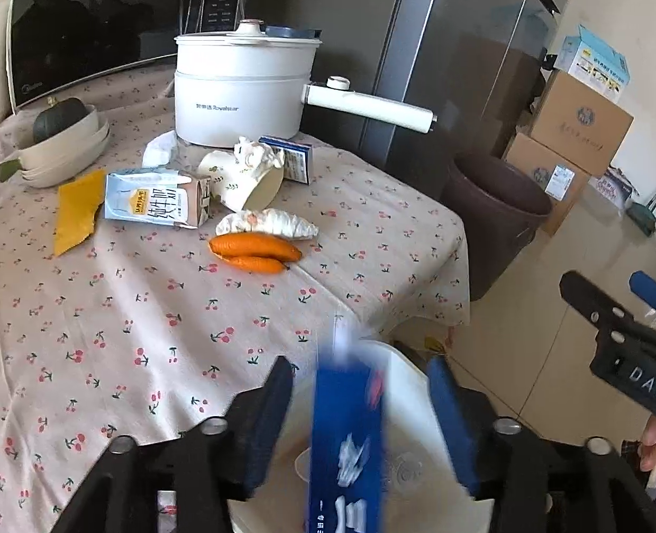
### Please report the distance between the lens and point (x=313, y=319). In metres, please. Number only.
0.252

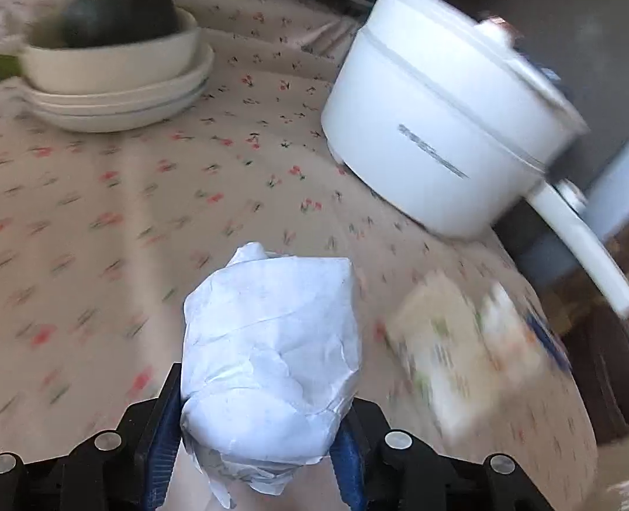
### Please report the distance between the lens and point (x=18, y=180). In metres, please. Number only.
0.184

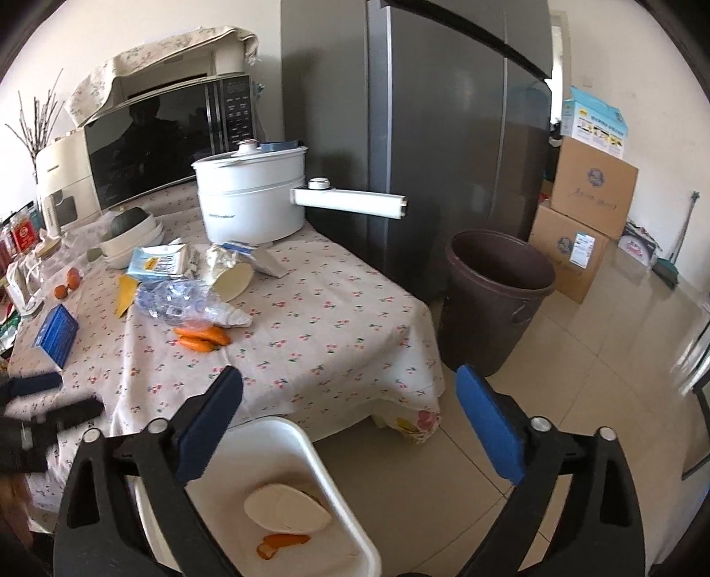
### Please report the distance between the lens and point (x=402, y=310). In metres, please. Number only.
0.341

